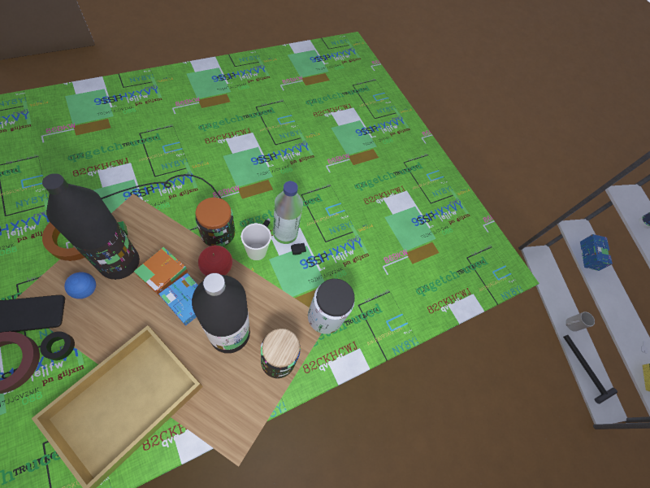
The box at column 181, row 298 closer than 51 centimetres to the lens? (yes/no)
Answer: No.
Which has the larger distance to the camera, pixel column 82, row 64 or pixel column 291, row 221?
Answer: Pixel column 82, row 64.
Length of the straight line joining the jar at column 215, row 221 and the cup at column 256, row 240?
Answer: ~12.3 centimetres.
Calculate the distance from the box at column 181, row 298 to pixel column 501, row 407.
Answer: ~144.3 centimetres.
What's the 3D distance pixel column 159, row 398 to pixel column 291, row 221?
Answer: ~44.9 centimetres.
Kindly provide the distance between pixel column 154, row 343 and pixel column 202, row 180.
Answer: ~42.8 centimetres.
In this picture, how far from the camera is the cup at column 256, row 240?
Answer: ~92.6 centimetres.
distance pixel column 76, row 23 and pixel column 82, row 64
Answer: ~20.5 centimetres.
